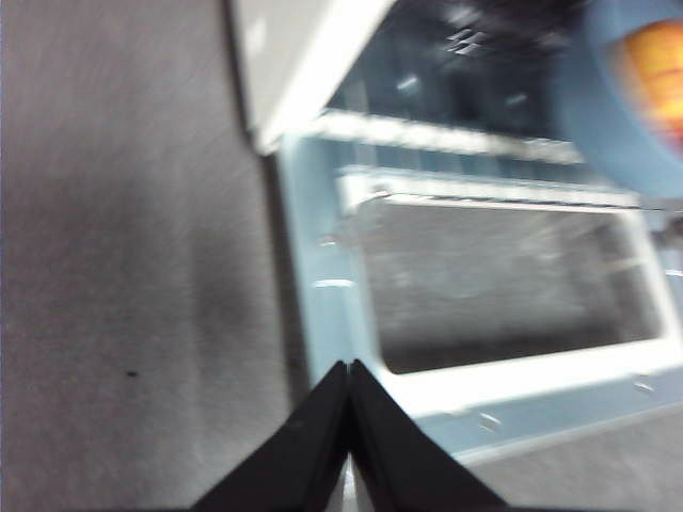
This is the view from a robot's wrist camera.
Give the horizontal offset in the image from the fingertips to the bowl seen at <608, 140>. Right: 14.4 cm.
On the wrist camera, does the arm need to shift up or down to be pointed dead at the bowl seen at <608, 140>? Up.
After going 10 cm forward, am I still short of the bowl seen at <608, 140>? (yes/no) Yes.
